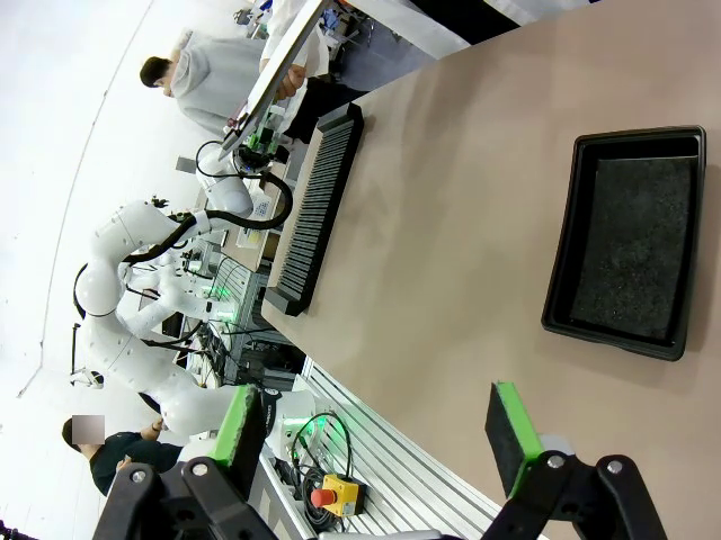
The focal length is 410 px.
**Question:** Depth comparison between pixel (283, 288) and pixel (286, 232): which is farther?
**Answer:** Pixel (286, 232)

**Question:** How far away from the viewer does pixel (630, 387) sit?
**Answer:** 10.7 inches

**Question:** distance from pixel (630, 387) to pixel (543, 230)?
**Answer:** 7.3 inches

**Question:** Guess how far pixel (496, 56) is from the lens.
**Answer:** 20.2 inches

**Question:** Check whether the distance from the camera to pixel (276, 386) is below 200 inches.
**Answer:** Yep

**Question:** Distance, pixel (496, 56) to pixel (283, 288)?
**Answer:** 26.4 inches

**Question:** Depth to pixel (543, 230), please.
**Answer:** 15.4 inches

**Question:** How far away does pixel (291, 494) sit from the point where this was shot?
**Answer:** 38.8 inches

